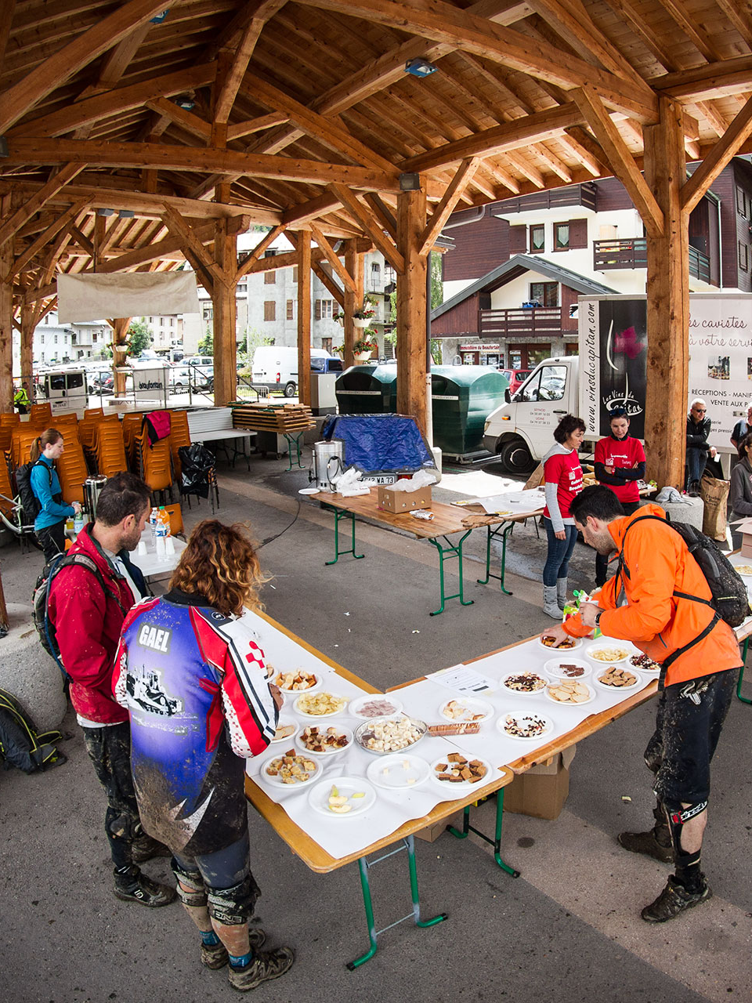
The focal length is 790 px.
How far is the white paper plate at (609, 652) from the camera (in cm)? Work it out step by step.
Edge pixels: (589, 643), (641, 652)
True size ≈ 29.0 cm
Apparent size = sqrt((641 - 589)^2 + (652 - 643)^2) = 53 px
Depth = focal length * true size / apparent size = 790 * 29.0 / 53 = 432.3 cm
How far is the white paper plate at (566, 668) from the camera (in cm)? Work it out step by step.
Edge pixels: (544, 671), (593, 666)
True size ≈ 25.2 cm
Apparent size = sqrt((593 - 544)^2 + (671 - 666)^2) = 49 px
Depth = focal length * true size / apparent size = 790 * 25.2 / 49 = 406.3 cm
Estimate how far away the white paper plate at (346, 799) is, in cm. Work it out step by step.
Edge pixels: (308, 796), (376, 796)
True size ≈ 25.4 cm
Apparent size = 376 - 308 = 68 px
Depth = focal length * true size / apparent size = 790 * 25.4 / 68 = 295.1 cm
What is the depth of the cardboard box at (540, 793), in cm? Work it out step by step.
Edge pixels: (504, 793), (568, 793)
True size ≈ 32.3 cm
Apparent size = 568 - 504 = 64 px
Depth = focal length * true size / apparent size = 790 * 32.3 / 64 = 398.7 cm
